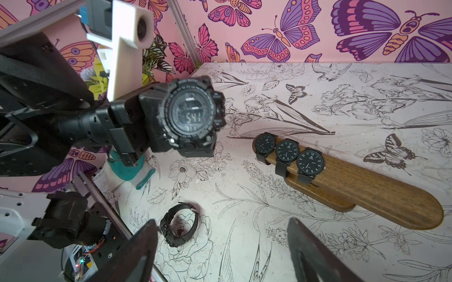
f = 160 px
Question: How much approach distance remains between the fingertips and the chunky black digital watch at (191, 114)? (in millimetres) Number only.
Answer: 47

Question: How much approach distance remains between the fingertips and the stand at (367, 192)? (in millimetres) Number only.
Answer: 105

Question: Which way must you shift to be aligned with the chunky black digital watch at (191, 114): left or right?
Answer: left

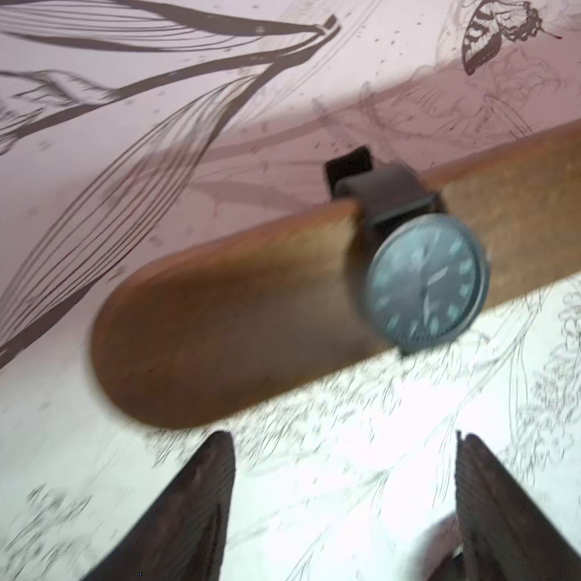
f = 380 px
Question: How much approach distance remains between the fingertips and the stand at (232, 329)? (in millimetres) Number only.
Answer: 26

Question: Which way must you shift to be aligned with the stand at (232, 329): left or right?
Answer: left

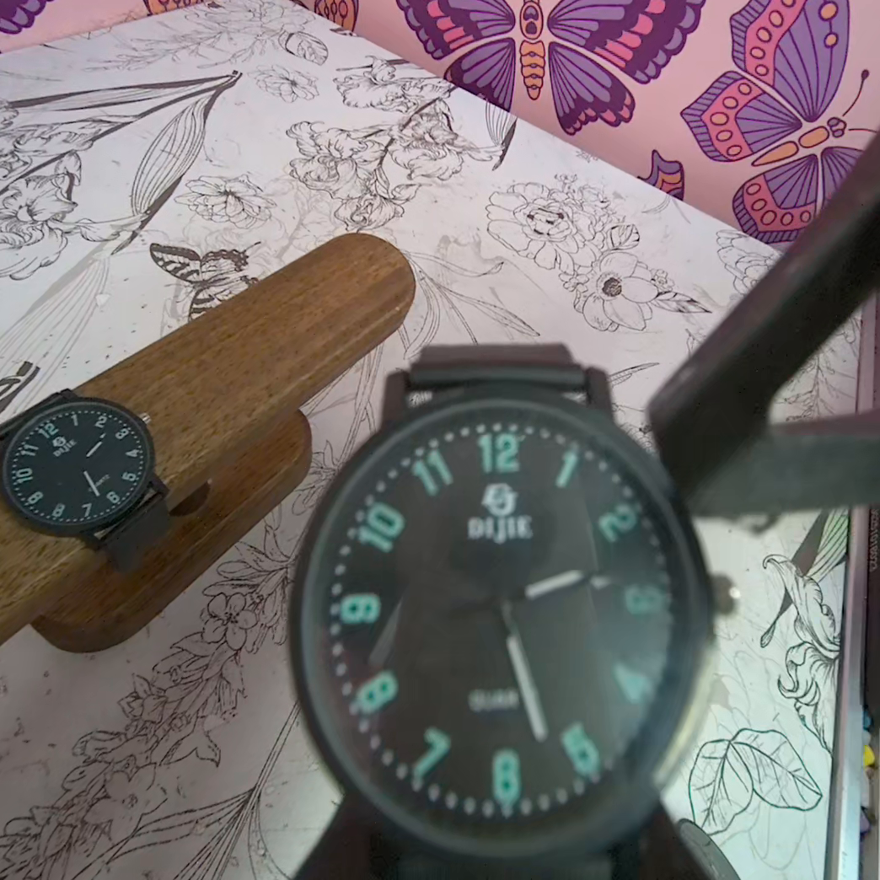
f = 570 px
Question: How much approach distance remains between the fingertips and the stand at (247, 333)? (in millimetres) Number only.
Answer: 149

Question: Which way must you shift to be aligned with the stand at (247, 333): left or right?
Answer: left

